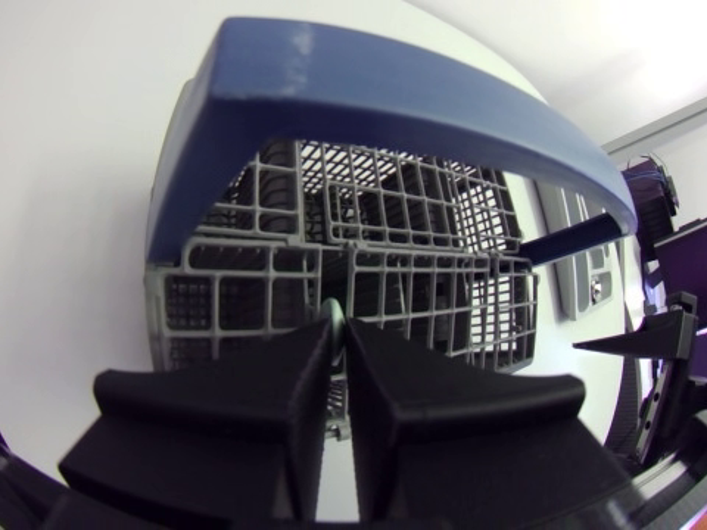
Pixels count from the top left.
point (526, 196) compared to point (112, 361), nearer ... point (112, 361)
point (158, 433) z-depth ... 3.5 cm
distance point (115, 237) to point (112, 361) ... 8.4 cm
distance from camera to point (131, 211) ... 19.5 cm
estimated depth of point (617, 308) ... 69.3 cm
